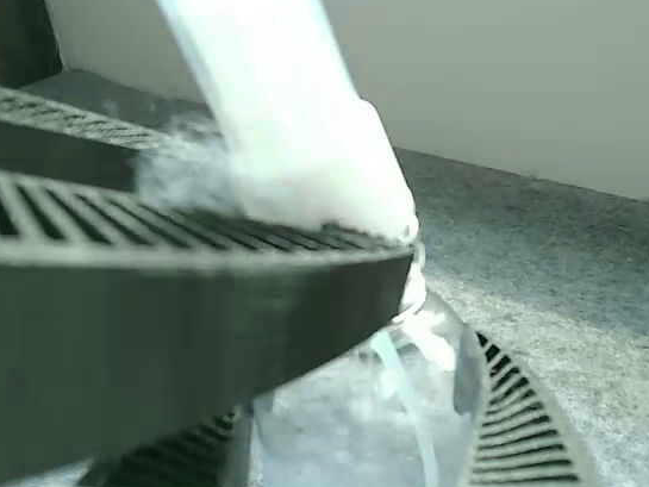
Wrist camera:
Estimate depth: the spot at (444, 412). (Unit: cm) 10.0
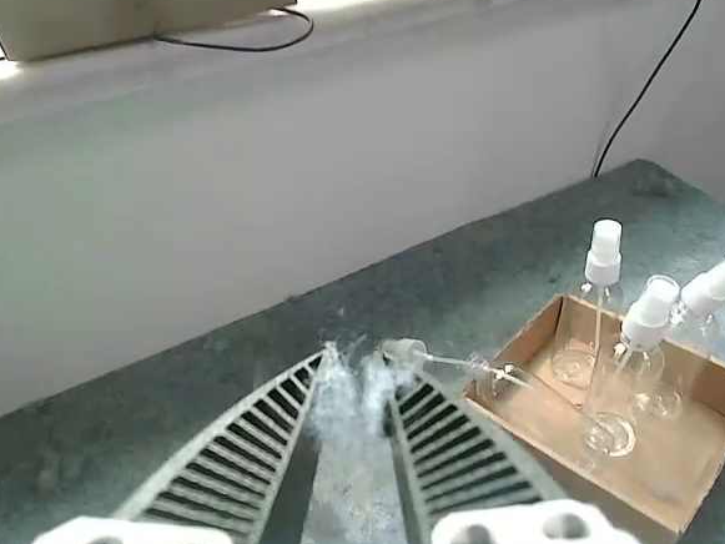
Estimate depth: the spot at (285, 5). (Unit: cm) 39.9
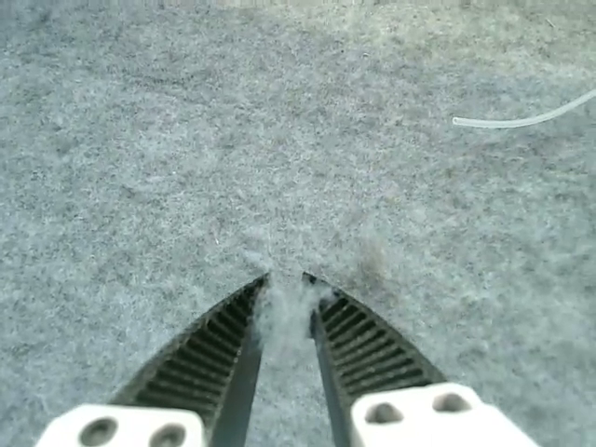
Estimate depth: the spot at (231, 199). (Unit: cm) 18.6
